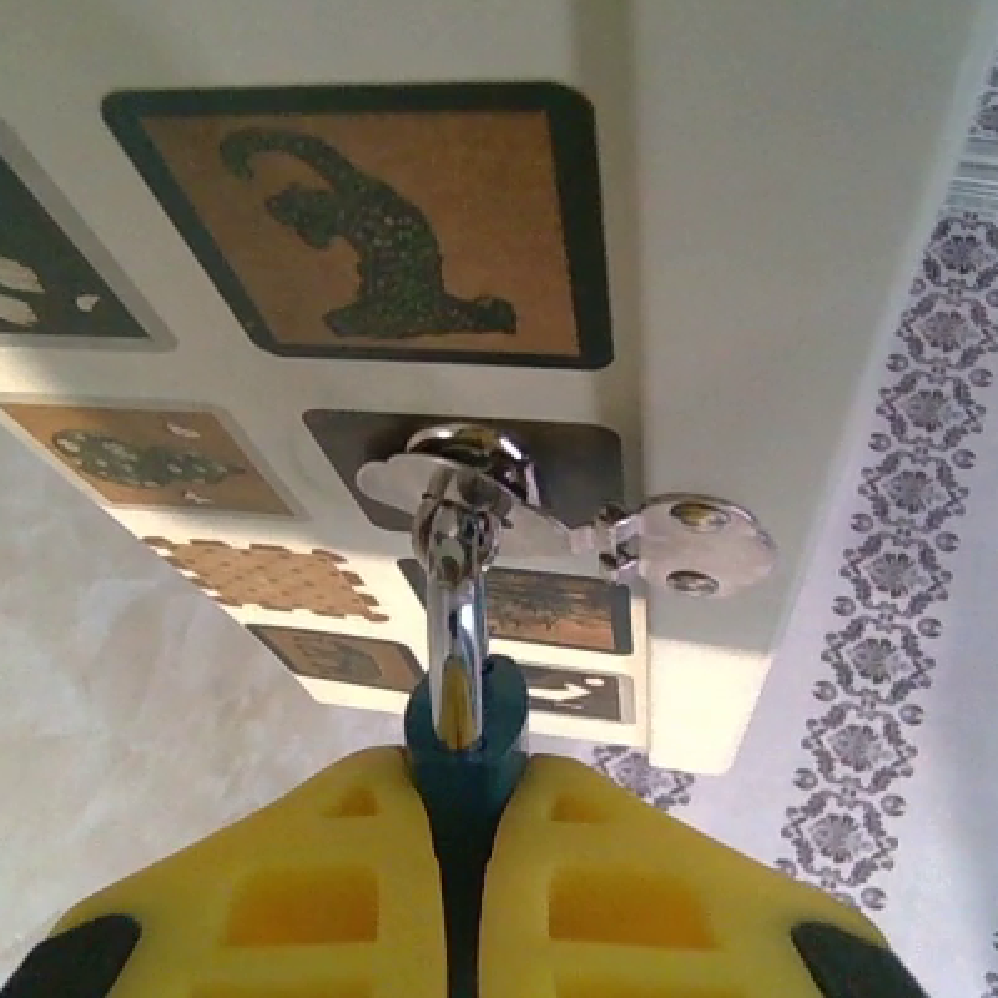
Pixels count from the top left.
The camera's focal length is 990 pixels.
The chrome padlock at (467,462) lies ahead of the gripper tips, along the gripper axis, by 1.0cm.
